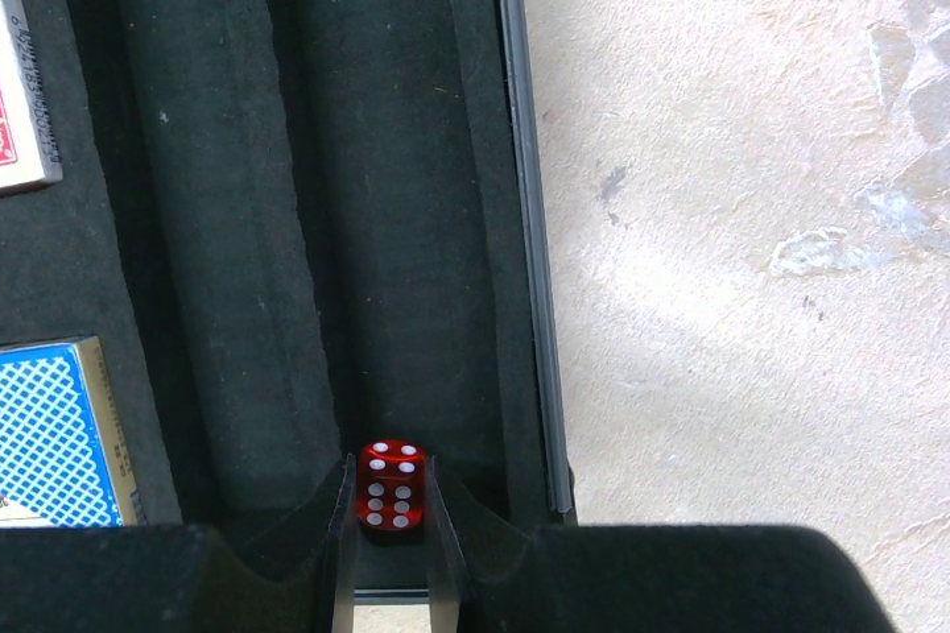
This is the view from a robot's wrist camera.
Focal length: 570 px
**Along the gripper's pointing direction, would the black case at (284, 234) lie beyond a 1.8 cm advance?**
Yes.

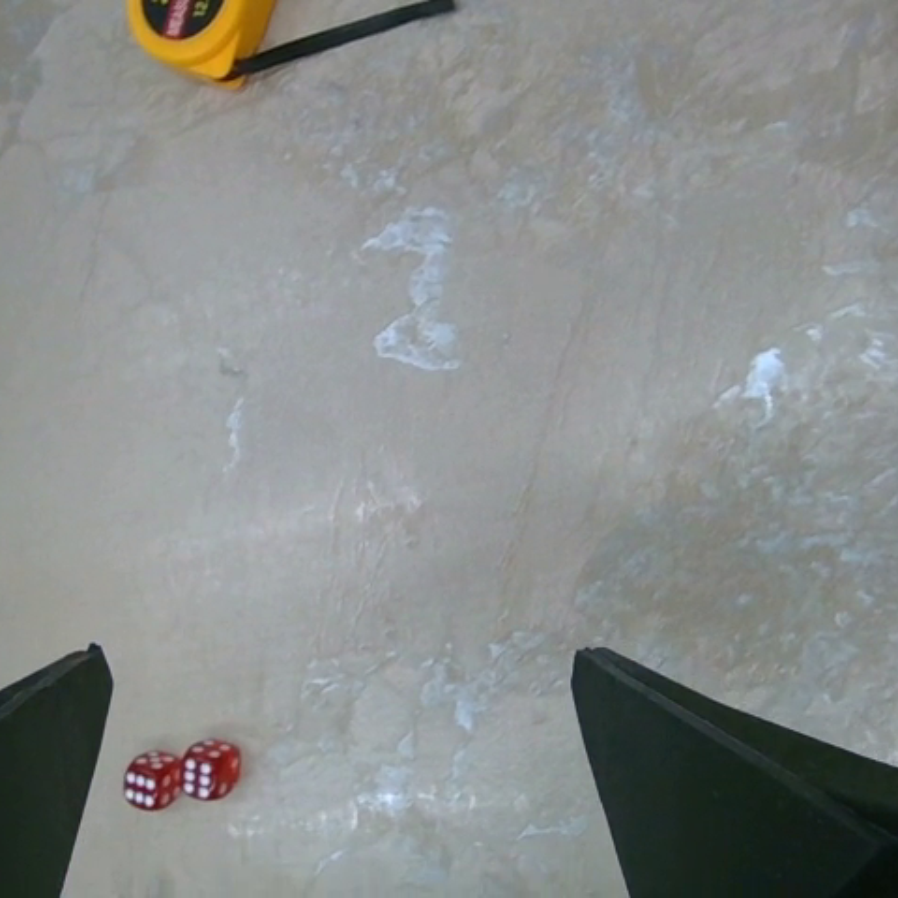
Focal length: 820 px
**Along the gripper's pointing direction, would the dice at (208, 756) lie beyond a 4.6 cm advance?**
Yes.

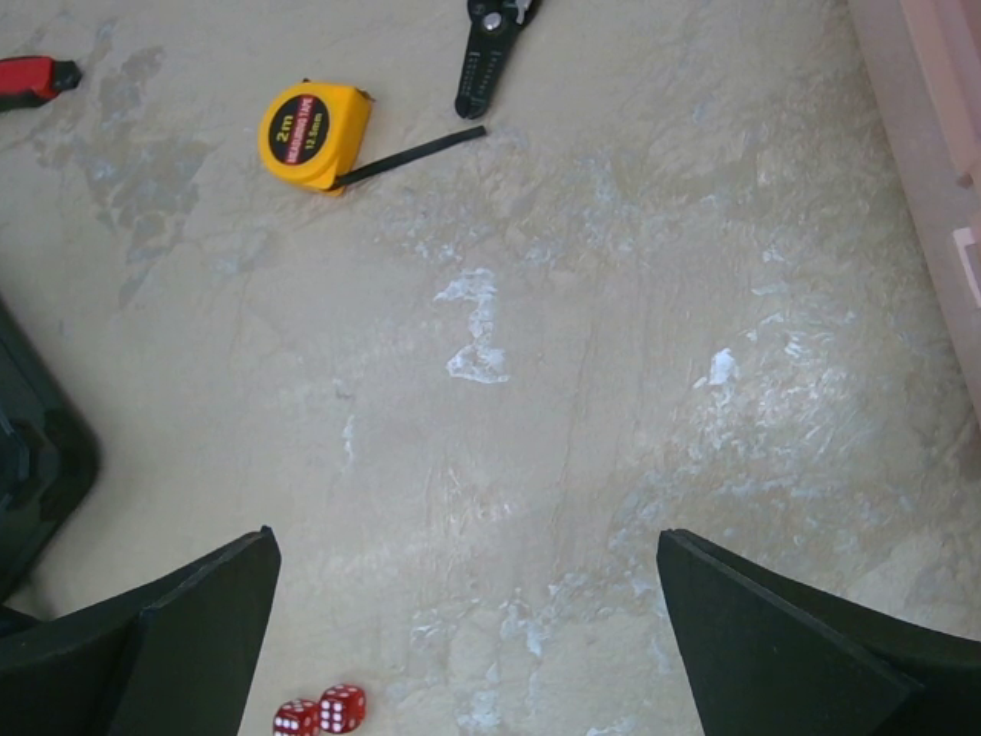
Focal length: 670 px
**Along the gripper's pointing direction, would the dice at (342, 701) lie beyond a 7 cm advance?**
No.

